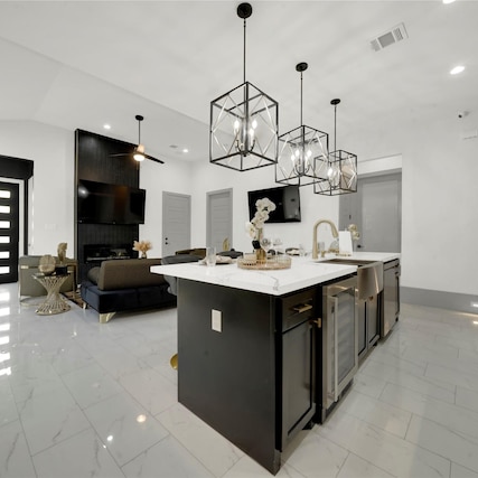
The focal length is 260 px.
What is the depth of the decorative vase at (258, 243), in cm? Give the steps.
Edge pixels: (255, 226), (261, 263)
Physical span ≈ 26.4 cm
Span in the image = sqrt((261 - 255)^2 + (263 - 226)^2) = 37 px
Depth = focal length * physical span / span in the image = 260 * 26.4 / 37 = 185.5 cm
